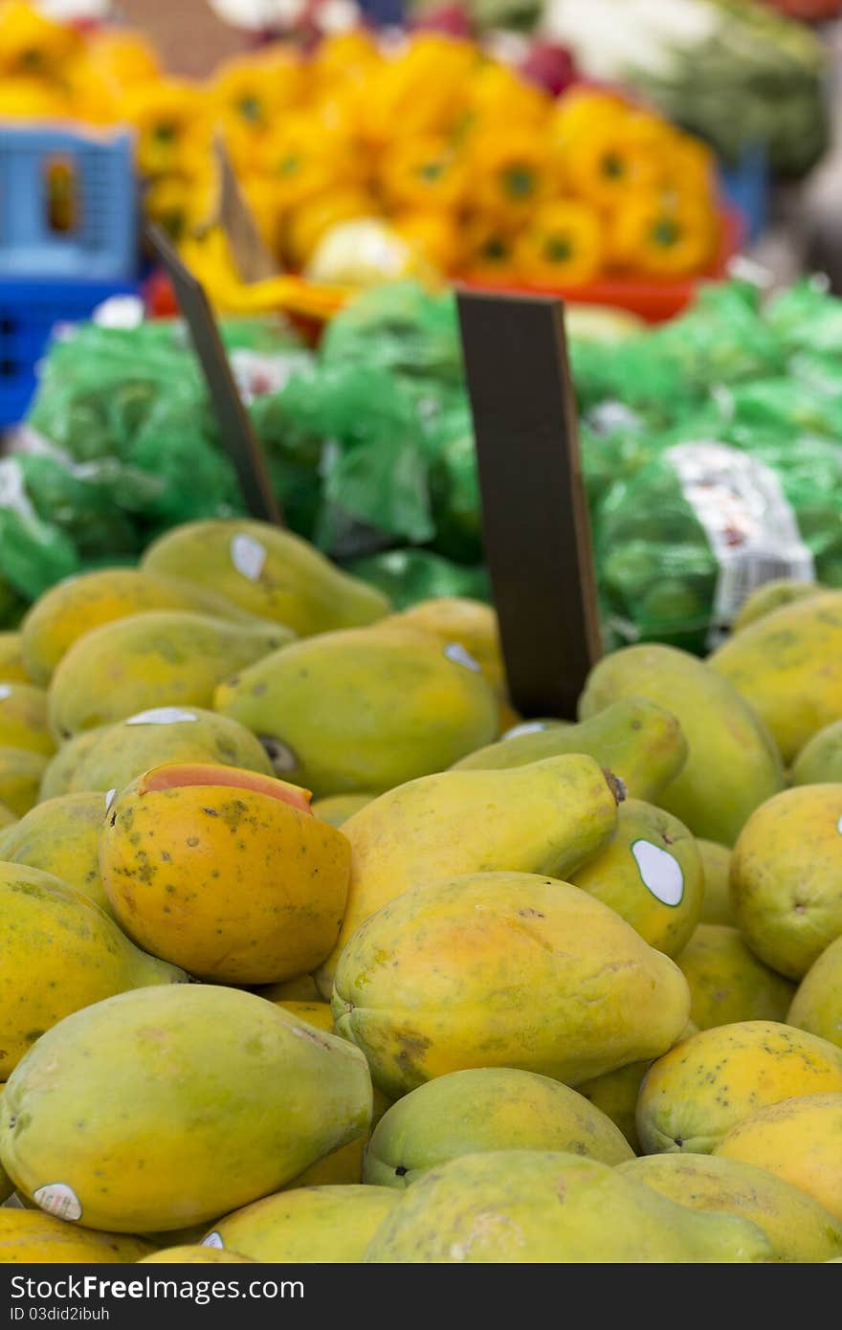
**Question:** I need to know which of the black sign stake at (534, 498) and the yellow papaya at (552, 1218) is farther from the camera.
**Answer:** The black sign stake lies farther out.

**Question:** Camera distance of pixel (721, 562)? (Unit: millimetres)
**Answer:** Somewhere near 1724 mm.

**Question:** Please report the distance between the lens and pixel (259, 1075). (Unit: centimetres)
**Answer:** 111.0 cm or so.

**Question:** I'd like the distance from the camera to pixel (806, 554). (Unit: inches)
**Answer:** Pixel (806, 554) sits about 68.5 in away.

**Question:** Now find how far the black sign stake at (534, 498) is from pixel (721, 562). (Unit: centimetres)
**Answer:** They're about 26.8 cm apart.

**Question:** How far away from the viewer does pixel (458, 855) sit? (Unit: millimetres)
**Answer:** Looks like 1229 mm.

